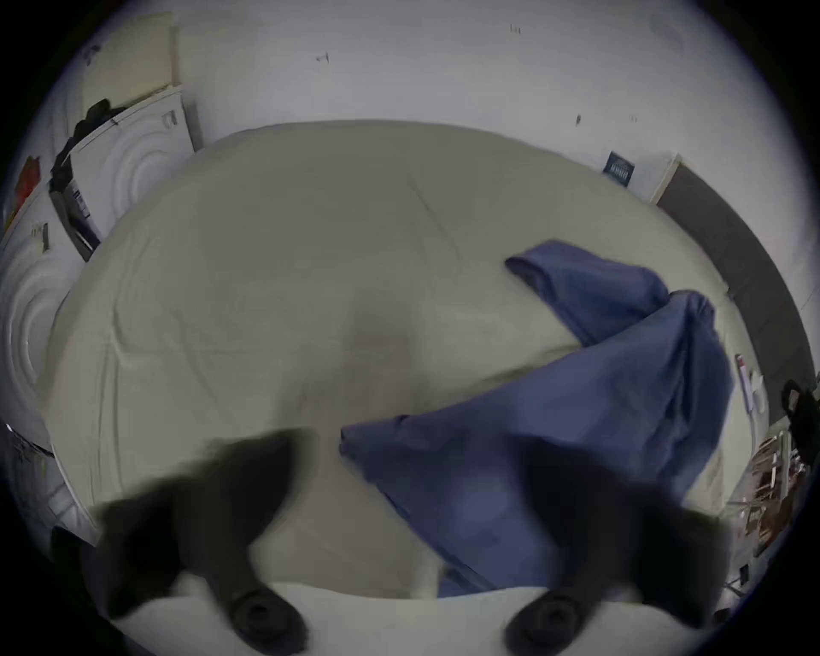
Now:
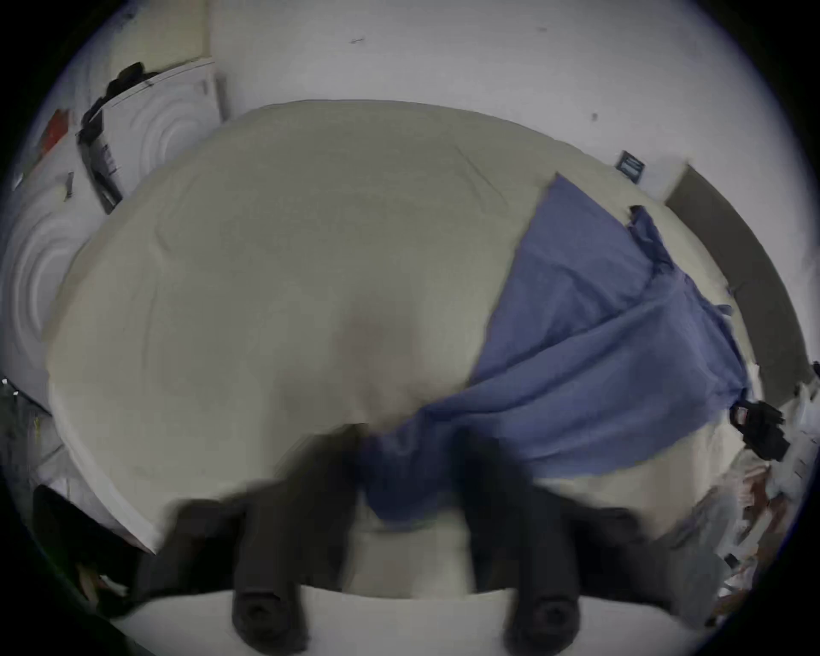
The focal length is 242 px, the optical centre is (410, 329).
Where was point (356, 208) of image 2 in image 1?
[279, 292]
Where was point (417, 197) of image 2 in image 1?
[362, 262]
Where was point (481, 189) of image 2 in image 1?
[456, 234]
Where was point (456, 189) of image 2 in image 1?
[420, 240]
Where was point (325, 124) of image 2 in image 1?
[278, 150]
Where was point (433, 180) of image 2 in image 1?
[388, 228]
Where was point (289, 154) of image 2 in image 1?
[227, 197]
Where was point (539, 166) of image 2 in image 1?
[529, 183]
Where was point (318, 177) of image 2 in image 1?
[246, 235]
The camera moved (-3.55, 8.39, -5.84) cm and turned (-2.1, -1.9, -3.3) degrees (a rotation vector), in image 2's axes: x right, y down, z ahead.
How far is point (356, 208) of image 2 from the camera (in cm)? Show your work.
Match in image 1: (279, 292)
Lens distortion: too large to triangulate
Depth by eye ≈ 22.3 cm
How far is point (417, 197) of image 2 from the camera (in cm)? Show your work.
Match in image 1: (362, 262)
Lens distortion: too large to triangulate
Depth by eye ≈ 24.0 cm
